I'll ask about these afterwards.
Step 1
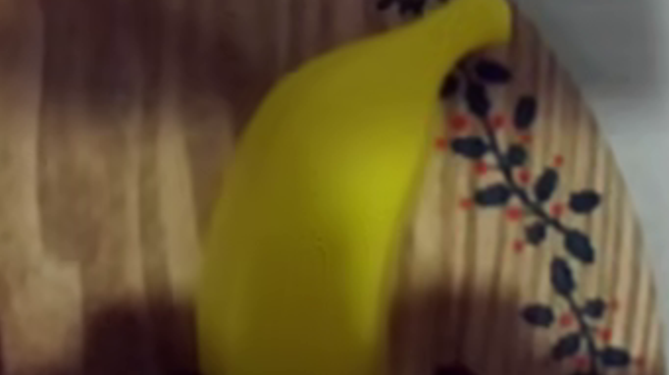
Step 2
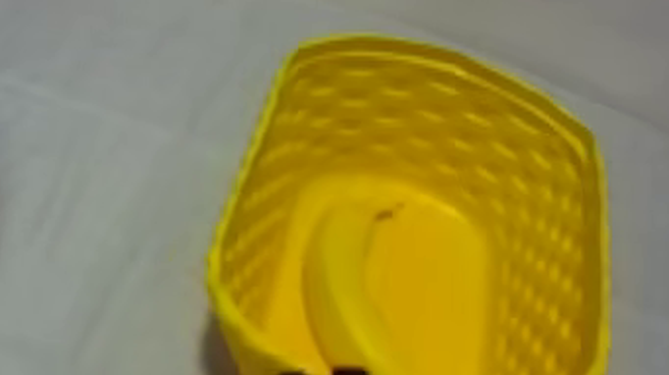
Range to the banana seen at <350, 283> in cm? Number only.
41.8
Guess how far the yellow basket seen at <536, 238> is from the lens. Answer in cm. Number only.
42.7
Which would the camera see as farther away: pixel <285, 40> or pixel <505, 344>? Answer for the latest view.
pixel <285, 40>
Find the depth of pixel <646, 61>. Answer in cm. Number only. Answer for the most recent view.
55.4
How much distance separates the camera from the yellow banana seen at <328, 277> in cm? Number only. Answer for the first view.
12.2
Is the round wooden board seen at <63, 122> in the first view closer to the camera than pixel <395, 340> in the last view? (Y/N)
Y
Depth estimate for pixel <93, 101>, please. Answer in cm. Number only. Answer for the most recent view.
47.9
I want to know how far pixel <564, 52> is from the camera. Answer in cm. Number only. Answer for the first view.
16.4
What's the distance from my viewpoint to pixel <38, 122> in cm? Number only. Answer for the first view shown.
14.2
